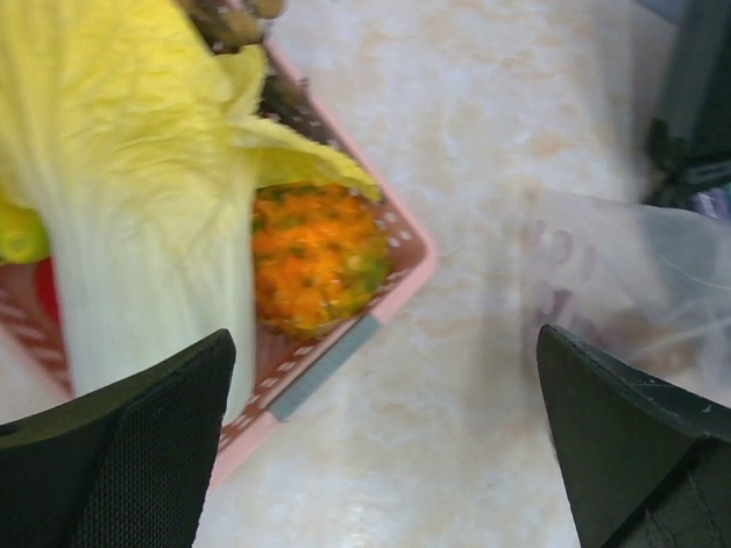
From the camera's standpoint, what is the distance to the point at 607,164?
52.0cm

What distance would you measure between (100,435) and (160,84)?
128 millimetres

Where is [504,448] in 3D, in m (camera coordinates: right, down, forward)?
(0.114, 0.143, 0.405)

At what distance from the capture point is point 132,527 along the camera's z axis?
9.2 cm

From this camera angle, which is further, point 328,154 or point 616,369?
point 328,154

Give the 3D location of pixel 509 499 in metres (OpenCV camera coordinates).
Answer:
(0.115, 0.181, 0.396)

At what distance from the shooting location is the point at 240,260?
0.712 ft

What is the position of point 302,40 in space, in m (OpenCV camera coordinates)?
(-0.052, -0.192, 0.413)

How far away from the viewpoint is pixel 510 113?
483 millimetres

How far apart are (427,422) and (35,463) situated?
1.122ft

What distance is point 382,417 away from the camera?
1.222 ft

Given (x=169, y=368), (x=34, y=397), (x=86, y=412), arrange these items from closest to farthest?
(x=86, y=412) → (x=169, y=368) → (x=34, y=397)

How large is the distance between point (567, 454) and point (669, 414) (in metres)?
0.04

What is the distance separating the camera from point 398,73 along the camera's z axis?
17.42 inches

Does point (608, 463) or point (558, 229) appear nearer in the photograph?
point (608, 463)

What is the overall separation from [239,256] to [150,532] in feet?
0.43

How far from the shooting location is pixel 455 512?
0.38 metres

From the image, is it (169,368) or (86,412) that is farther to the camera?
(169,368)

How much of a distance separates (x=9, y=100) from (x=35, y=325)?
0.16 m

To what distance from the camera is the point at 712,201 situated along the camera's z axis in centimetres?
47.2

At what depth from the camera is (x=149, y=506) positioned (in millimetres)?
98

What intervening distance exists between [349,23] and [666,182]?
0.35 m

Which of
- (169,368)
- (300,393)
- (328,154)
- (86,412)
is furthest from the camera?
(300,393)
